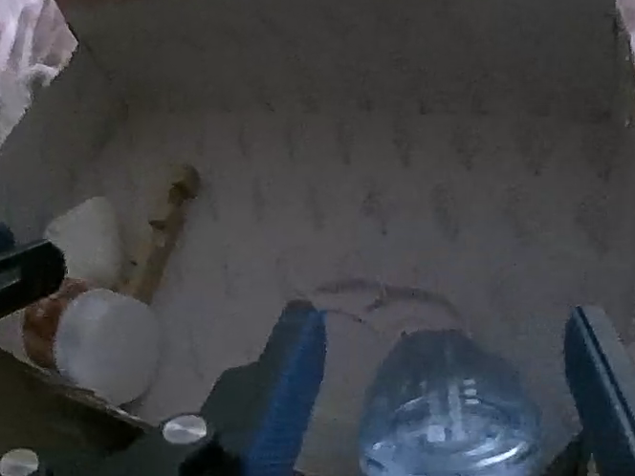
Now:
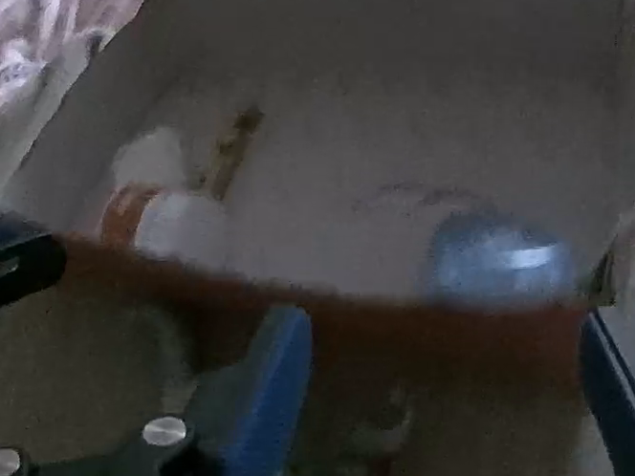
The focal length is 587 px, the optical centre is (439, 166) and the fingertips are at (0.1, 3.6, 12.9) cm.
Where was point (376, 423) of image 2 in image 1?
out of view
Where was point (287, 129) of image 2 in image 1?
[229, 199]
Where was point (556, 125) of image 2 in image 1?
[536, 197]
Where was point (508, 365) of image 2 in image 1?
out of view
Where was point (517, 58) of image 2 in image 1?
[492, 113]
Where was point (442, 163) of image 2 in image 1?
[402, 250]
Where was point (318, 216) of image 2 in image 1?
[258, 318]
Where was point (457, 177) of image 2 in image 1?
[419, 271]
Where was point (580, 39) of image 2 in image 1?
[565, 94]
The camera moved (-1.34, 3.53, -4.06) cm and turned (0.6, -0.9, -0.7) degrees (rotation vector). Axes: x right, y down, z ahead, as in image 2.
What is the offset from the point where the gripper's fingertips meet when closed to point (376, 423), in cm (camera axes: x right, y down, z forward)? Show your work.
In image 1: out of view, so can't triangulate
Estimated depth ≈ 17.5 cm
Right of the camera ≈ -2.0 cm
Down from the camera ≈ 8.2 cm
From the fingertips = (right, down, depth) - fingertips = (-2.0, 8.2, 17.5) - (0.1, 3.6, 12.9) = (-2.1, 4.6, 4.6) cm
If I closed now, would that point be between the fingertips? no
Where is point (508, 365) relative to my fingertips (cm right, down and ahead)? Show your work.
In image 1: out of view, so can't triangulate
Estimated depth ≈ 17.8 cm
Right of the camera ≈ 2.2 cm
Down from the camera ≈ 6.3 cm
From the fingertips = (right, down, depth) - fingertips = (2.2, 6.3, 17.8) - (0.1, 3.6, 12.9) = (2.1, 2.7, 4.9) cm
If I closed now, would that point be between the fingertips? no
